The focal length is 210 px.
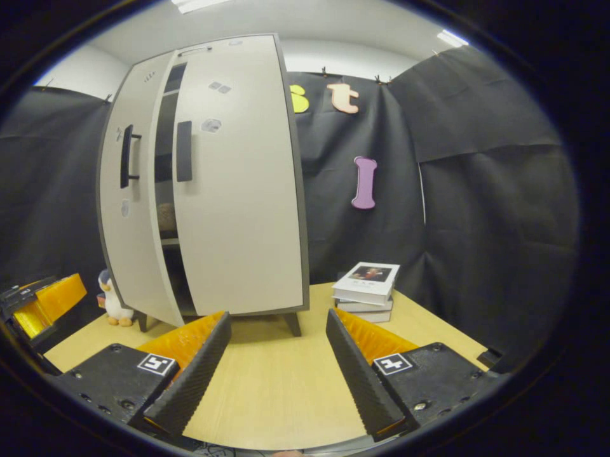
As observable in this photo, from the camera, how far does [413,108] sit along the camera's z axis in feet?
3.684

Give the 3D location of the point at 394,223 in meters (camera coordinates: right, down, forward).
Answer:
(0.606, -0.043, 1.282)

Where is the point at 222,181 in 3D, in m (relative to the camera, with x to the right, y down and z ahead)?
(-0.191, -0.126, 0.439)

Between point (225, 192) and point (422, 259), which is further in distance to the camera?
point (422, 259)

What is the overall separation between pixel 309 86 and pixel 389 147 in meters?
0.787

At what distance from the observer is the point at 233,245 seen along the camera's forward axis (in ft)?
1.539

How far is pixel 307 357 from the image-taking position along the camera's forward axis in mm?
501

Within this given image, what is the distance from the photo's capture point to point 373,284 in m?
0.813

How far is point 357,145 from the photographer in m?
1.228

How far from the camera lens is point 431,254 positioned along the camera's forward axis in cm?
123.0

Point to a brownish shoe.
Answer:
(165, 217)

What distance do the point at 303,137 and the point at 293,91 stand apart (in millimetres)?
484

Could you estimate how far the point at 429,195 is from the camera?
1.209 m

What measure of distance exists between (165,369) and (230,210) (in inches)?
17.22

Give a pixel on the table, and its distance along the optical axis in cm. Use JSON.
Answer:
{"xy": [274, 387], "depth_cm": 37.1}

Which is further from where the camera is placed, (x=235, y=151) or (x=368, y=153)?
(x=368, y=153)

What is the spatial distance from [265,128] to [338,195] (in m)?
0.785

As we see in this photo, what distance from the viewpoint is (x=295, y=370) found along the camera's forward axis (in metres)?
0.444

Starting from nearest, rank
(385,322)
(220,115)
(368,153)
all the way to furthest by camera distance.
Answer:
(220,115), (385,322), (368,153)
